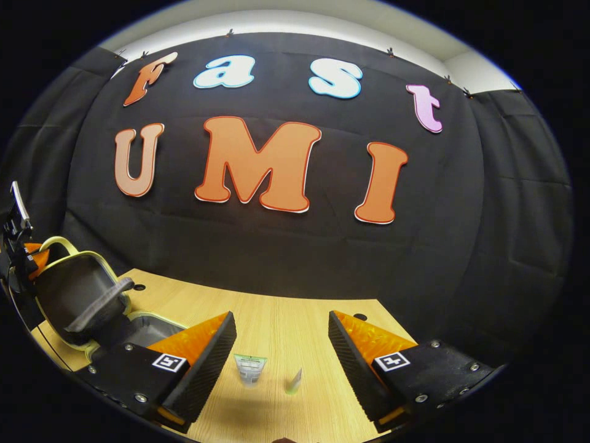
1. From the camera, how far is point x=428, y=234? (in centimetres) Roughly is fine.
64
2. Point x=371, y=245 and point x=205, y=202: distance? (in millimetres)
548
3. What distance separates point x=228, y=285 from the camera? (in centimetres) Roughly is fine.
65
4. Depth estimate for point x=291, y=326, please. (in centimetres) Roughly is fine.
53
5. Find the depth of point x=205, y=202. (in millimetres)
573
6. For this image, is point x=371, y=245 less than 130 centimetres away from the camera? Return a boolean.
True
